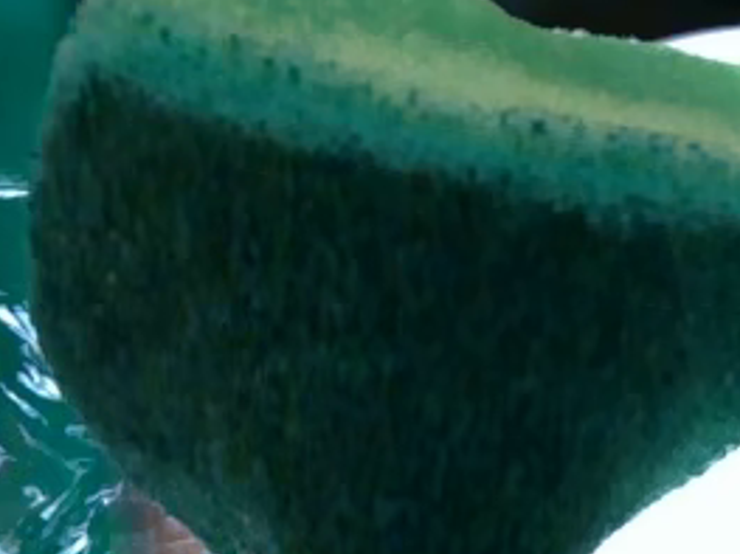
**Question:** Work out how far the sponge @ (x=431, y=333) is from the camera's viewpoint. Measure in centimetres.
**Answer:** ~6.5 cm

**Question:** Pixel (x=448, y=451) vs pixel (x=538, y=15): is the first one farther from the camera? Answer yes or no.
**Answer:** No

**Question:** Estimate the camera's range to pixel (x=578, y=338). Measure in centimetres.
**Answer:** ~6.5 cm

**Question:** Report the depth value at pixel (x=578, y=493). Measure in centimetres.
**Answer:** ~6.9 cm

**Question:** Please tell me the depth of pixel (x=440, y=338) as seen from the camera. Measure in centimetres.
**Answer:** ~6.5 cm

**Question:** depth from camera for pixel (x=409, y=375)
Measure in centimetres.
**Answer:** ~6.6 cm

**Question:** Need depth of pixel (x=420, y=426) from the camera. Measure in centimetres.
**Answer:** ~6.7 cm

